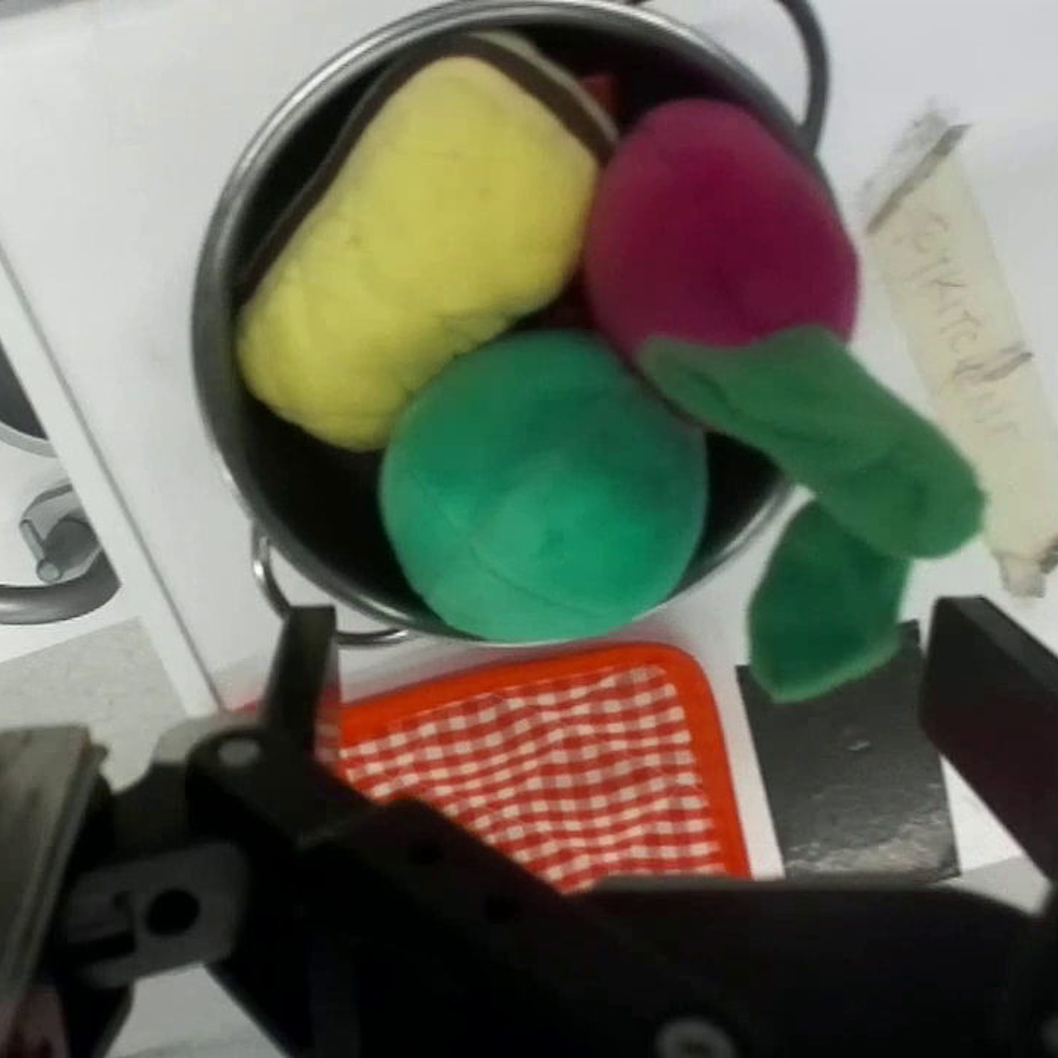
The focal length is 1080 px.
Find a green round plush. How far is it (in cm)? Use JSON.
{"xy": [545, 485], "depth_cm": 18.2}
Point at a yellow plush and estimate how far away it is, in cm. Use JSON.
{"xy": [444, 237], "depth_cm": 18.8}
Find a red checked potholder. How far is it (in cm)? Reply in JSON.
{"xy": [532, 766], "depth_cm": 28.6}
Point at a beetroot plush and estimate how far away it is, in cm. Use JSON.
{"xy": [723, 221], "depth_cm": 16.9}
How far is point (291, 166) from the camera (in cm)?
19.7
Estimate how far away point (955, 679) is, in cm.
14.5
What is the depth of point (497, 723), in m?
0.28
